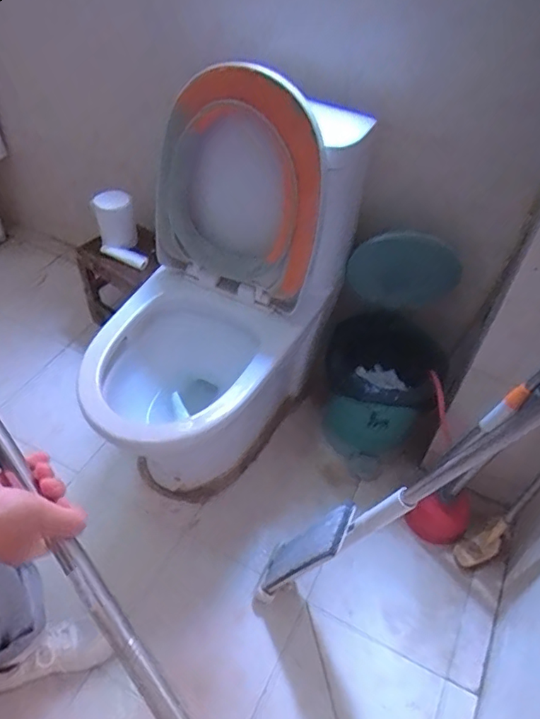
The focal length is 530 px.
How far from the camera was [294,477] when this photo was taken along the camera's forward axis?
4.215 feet

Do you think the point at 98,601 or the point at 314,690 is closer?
the point at 98,601

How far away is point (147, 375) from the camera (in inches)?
44.53

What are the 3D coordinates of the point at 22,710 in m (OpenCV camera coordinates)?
(-0.446, 0.632, 0.956)

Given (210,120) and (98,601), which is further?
(210,120)

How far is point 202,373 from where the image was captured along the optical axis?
1197 mm

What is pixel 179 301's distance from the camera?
3.866 feet

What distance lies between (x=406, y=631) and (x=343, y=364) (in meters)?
0.579

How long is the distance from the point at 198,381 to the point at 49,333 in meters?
0.691

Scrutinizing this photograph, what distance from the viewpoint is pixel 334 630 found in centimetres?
107.2

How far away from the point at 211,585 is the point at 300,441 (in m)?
0.393

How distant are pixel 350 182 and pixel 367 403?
485 mm

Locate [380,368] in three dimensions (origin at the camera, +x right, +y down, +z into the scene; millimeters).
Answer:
(272, 22, 1303)

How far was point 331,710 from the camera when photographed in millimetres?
990

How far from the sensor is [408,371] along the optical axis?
1.242 m

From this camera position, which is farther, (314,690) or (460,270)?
(460,270)

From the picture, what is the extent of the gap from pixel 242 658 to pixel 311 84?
1.223 m

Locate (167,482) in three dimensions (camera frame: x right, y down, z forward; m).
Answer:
(-0.242, 0.290, 1.254)

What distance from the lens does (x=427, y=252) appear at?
1151mm

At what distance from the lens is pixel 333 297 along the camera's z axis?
126.0cm

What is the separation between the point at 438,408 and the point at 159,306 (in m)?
0.650

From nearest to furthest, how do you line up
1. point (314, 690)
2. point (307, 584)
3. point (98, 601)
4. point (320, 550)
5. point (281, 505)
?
point (98, 601) < point (320, 550) < point (314, 690) < point (307, 584) < point (281, 505)

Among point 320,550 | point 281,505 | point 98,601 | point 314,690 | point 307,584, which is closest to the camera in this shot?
point 98,601
